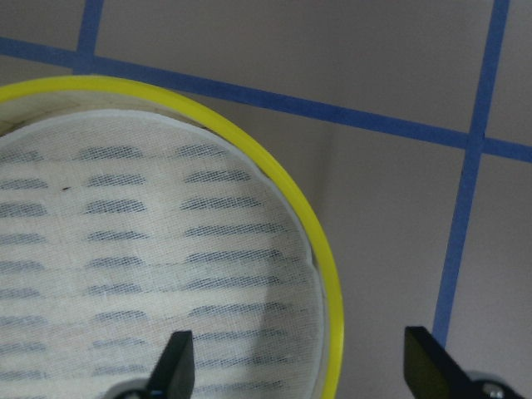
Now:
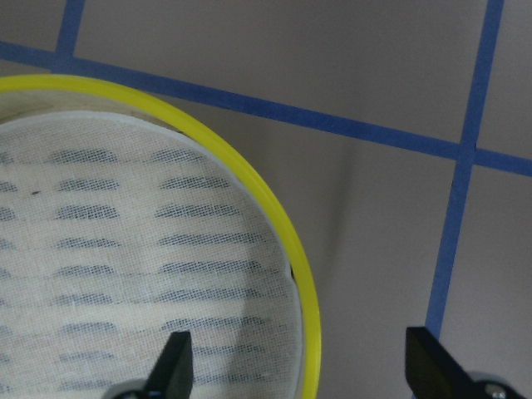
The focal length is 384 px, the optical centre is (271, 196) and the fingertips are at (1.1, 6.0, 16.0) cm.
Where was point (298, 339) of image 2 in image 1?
[319, 322]
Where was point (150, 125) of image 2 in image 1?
[175, 122]
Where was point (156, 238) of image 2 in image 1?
[182, 230]
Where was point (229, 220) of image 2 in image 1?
[251, 211]
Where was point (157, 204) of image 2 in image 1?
[182, 197]
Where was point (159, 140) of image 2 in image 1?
[183, 136]
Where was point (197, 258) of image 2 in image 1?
[221, 248]
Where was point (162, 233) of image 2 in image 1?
[188, 225]
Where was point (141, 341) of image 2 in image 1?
[170, 327]
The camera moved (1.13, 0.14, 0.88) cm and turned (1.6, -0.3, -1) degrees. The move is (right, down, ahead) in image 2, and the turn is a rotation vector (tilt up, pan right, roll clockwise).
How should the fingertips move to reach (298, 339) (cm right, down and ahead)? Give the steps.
In image 1: (319, 322)
Lens distortion: small
Without the rotation = (319, 322) rotated by (-1.6, 0.3, 1) degrees = (319, 335)
Parallax in x = 319 − 298 = 21 px
Pixels from centre = 319 − 271 = 48 px
Depth = (focal length × move right − pixels from centre × move ahead) ÷ parallax = (384 × 1.13 − 48 × 0.88) ÷ 21 = (433.92 − 42.24) ÷ 21 = 391.68 ÷ 21 = 18.7 cm
Right of the camera = (x − centre x) × depth ÷ focal length = (298 − 271) × 18.7 ÷ 384 = 1.3 cm
Down from the camera = (y − centre y) × depth ÷ focal length = (339 − 196) × 18.7 ÷ 384 = 7.0 cm
From the fingertips = (right, down, depth) − fingertips = (1.3, 7.0, 18.7) − (1.1, 6.0, 16.0) = (0.2, 1.0, 2.7) cm
Would the fingertips close on that exact spot? no
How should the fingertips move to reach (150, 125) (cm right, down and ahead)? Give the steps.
In image 1: (175, 122)
Lens distortion: small
Without the rotation = (175, 122) rotated by (-1.6, 0.3, 1) degrees = (179, 132)
Parallax in x = 179 − 150 = 29 px
Pixels from centre = 179 − 271 = -92 px
Depth = (focal length × move right − pixels from centre × move ahead) ÷ parallax = (384 × 1.13 − (-92) × 0.88) ÷ 29 = (433.92 − (-80.96)) ÷ 29 = 514.88 ÷ 29 = 17.8 cm
Right of the camera = (x − centre x) × depth ÷ focal length = (150 − 271) × 17.8 ÷ 384 = -5.6 cm
Down from the camera = (y − centre y) × depth ÷ focal length = (125 − 196) × 17.8 ÷ 384 = -3.3 cm
From the fingertips = (right, down, depth) − fingertips = (-5.6, -3.3, 17.8) − (1.1, 6.0, 16.0) = (-6.7, -9.3, 1.8) cm
Would the fingertips close on that exact spot? no
